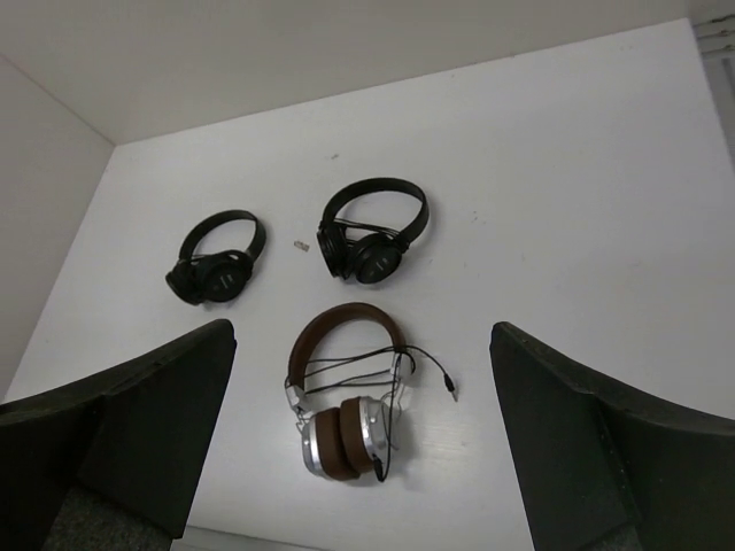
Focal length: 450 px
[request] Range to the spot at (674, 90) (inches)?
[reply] The spot at (674, 90) sits about 22.7 inches away.
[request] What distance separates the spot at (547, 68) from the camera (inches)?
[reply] Estimated at 26.1 inches.
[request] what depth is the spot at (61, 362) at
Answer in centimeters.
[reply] I'd say 75.6 centimeters.
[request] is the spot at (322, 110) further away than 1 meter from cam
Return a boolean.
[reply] false
